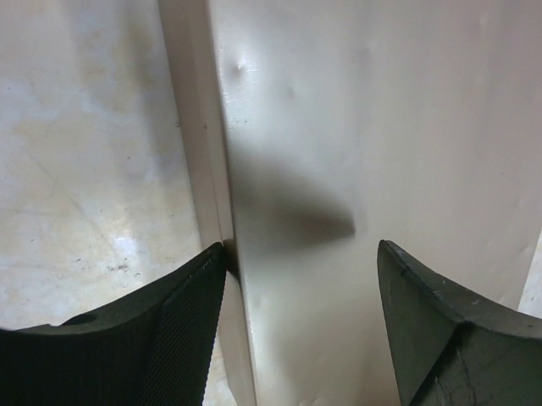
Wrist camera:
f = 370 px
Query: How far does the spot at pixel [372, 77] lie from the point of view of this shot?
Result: Roughly 5 in.
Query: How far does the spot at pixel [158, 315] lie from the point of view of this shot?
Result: Roughly 3 in.
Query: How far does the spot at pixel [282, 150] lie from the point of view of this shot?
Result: Roughly 5 in.
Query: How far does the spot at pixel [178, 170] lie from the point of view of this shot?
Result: Roughly 7 in.
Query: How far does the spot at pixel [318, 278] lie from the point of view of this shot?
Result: Roughly 6 in.
